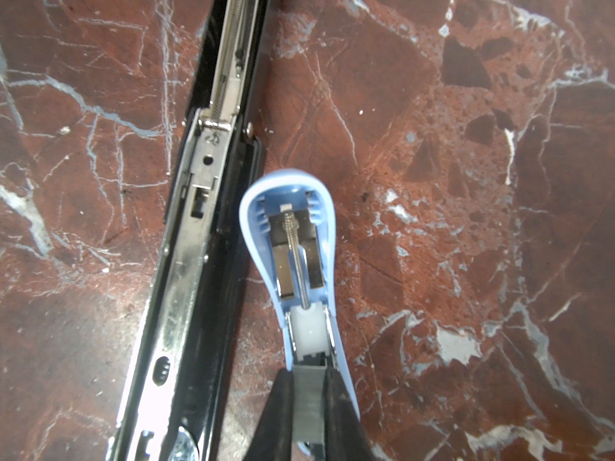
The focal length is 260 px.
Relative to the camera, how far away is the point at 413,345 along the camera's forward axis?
0.119m

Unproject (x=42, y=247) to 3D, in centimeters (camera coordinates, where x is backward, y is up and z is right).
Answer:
(-12.0, -0.8, -12.4)

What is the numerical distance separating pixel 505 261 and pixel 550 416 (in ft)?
0.218

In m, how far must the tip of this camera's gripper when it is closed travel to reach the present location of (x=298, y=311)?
0.023

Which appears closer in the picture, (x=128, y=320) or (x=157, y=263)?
(x=157, y=263)

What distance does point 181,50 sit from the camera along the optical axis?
13.3 cm

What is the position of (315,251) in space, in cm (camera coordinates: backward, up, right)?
(-9.9, -0.8, 0.3)

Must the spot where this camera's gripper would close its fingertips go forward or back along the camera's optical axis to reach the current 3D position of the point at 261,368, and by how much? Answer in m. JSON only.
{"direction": "forward", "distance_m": 0.023}

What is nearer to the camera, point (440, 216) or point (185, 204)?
point (185, 204)

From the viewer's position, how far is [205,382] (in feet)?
0.350

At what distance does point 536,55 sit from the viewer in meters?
0.138

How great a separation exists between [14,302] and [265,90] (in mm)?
149

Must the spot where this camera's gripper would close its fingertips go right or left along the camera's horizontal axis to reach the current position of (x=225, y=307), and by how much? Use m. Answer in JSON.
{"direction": "left", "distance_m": 0.033}

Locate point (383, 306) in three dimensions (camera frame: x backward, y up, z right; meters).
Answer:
(-0.121, -0.033, 0.035)

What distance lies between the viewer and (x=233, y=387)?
0.116 metres

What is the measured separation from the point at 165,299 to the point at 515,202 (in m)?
0.161

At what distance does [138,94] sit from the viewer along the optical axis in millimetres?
130

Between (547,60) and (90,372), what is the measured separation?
265 millimetres

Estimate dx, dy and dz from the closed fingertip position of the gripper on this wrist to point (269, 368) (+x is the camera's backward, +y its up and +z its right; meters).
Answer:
(-0.023, -0.007, -0.015)

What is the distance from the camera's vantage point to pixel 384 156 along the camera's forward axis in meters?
0.129

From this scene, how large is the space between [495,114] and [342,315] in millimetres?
122

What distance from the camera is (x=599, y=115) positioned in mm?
135

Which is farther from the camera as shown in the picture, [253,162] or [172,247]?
[253,162]

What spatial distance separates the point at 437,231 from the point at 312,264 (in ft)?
0.218

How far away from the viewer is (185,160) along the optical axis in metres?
0.098
